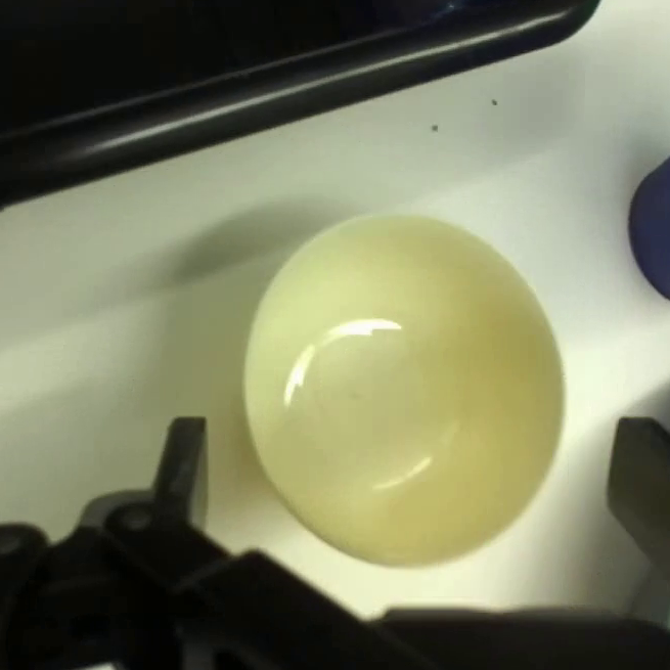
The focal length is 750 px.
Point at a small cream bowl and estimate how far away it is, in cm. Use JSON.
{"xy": [407, 384], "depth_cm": 20.8}
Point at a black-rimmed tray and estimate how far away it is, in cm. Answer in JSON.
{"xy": [216, 107], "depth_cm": 17.7}
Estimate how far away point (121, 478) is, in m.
0.189
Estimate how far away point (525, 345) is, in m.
0.195
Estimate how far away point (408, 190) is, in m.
0.222
